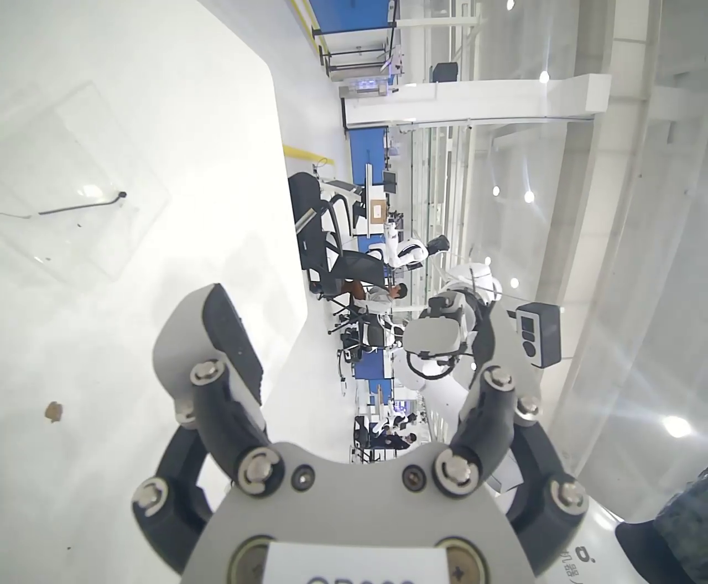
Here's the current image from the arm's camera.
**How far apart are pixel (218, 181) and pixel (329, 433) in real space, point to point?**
about 3872 millimeters

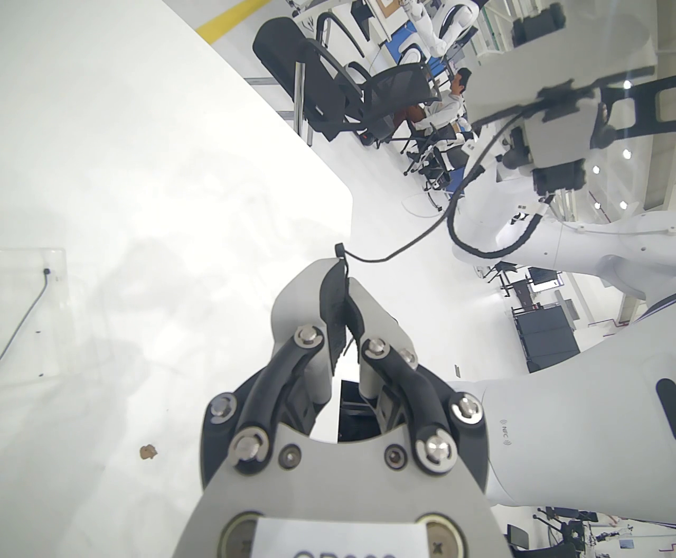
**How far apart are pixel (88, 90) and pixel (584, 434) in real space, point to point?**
about 725 millimeters

